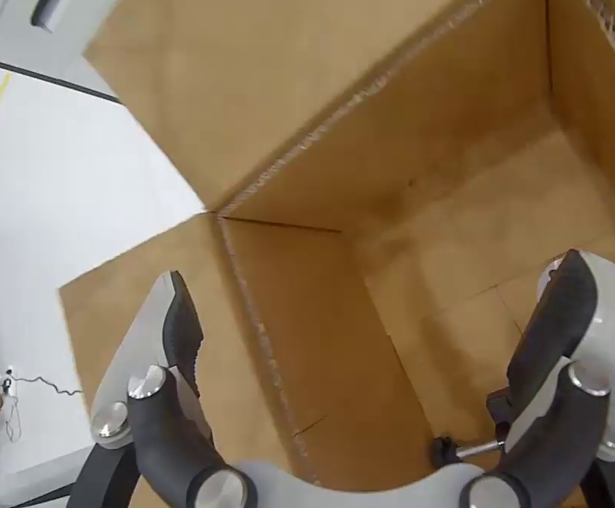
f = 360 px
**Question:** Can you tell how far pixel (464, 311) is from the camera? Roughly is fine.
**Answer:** ~31 centimeters

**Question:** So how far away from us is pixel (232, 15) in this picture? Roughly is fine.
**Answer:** ~20 centimeters

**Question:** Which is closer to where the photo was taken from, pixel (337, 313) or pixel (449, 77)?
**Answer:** pixel (449, 77)

